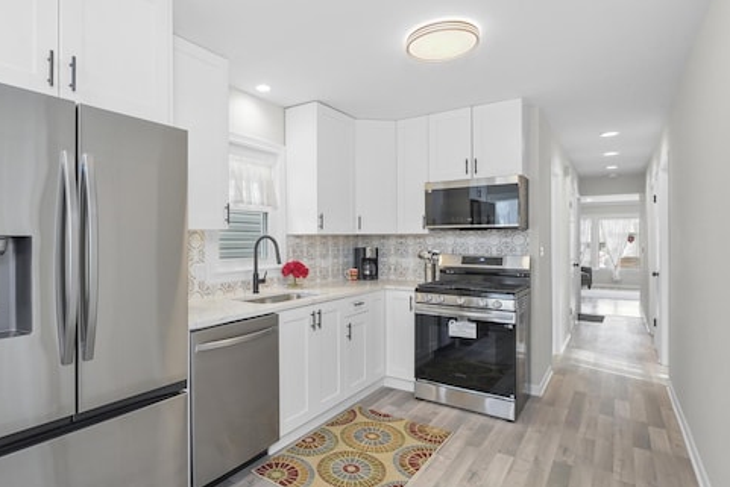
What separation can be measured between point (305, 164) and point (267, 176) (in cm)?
33

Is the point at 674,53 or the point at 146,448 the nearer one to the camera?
the point at 146,448

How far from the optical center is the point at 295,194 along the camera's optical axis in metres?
3.60

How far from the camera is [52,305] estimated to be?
4.34ft

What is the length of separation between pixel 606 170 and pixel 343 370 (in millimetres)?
6472

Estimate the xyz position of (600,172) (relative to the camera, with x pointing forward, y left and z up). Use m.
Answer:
(7.87, -3.97, 1.23)

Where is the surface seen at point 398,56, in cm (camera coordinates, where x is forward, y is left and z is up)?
(269, -19, 116)

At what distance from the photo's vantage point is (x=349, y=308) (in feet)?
10.9

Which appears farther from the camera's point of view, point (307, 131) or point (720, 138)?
point (307, 131)

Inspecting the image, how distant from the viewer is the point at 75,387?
1.40 meters

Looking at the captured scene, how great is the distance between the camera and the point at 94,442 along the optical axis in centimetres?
147

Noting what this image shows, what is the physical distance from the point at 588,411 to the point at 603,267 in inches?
384

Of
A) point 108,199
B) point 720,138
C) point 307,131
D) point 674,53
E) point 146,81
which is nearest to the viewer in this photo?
point 108,199

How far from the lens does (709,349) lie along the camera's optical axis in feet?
7.75

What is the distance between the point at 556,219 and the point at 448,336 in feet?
8.01

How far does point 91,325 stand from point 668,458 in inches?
127

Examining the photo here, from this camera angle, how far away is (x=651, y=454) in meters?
2.85

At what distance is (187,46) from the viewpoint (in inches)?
90.7

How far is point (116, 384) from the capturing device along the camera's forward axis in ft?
5.01

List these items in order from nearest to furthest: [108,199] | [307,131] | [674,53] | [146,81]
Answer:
1. [108,199]
2. [146,81]
3. [674,53]
4. [307,131]

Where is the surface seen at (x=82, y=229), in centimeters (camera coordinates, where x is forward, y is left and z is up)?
(140, 98, 5)

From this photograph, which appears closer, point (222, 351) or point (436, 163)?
point (222, 351)

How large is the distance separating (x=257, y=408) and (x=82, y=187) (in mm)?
1539
